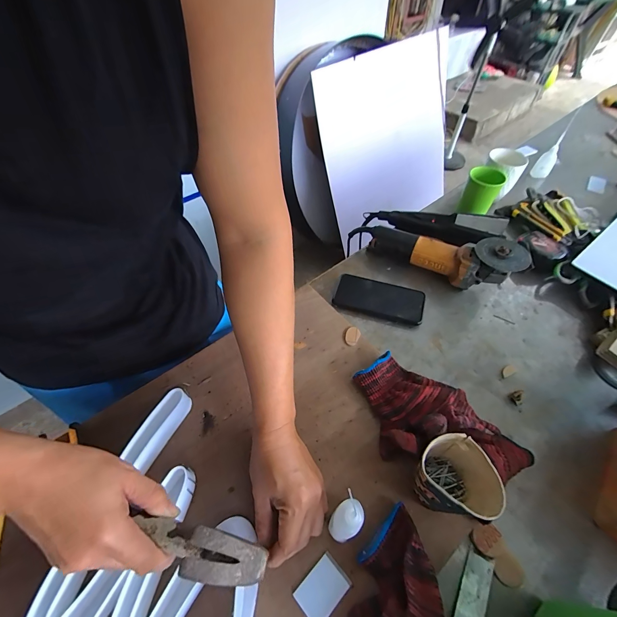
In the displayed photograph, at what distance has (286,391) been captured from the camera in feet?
1.212

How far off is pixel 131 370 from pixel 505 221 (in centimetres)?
77.1

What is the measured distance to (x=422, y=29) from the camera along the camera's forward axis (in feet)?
5.928

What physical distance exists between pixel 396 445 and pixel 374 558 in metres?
0.126

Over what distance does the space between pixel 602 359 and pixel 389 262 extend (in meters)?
0.387

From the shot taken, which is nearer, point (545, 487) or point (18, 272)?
point (18, 272)

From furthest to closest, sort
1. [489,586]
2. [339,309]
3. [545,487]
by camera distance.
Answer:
1. [339,309]
2. [545,487]
3. [489,586]

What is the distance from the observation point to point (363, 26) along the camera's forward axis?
1283 mm

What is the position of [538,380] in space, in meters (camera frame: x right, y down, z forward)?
(0.370, 0.116, 0.492)

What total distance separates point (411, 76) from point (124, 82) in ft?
6.052

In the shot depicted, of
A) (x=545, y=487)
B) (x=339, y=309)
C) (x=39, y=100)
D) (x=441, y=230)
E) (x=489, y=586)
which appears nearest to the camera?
(x=39, y=100)

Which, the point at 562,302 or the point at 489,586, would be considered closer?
the point at 489,586

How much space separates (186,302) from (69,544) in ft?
1.001

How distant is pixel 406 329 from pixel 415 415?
17.5 cm

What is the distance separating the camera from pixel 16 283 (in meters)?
0.246

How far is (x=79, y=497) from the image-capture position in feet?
0.837

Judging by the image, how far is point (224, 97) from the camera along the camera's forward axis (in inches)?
8.44

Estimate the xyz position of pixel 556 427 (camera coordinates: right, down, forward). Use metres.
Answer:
(0.370, 0.177, 0.456)

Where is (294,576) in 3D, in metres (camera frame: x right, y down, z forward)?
(-0.015, 0.299, 0.341)

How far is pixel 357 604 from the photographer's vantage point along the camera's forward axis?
0.329 meters

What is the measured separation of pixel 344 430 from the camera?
43.4 centimetres

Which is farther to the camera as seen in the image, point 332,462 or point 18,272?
point 332,462

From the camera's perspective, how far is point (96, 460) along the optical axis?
28.0 cm
